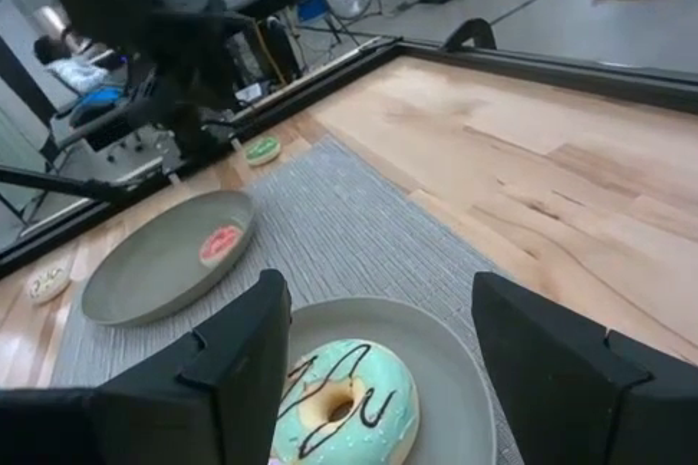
Measured from the fingertips, the grey-green plate @ column 150, row 279 is 16.6 inches away.
